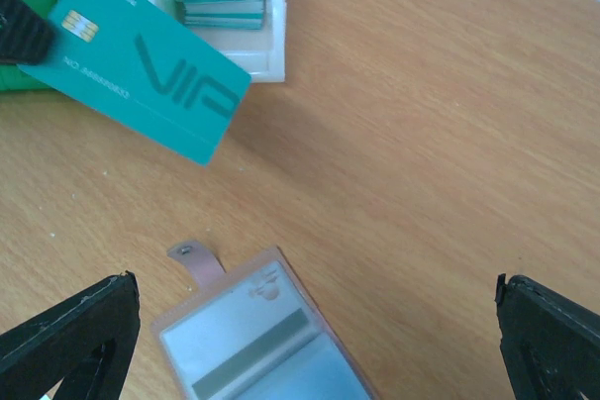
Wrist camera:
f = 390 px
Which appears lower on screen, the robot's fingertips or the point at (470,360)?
the point at (470,360)
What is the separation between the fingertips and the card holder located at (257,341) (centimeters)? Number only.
19.4
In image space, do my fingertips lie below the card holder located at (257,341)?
no
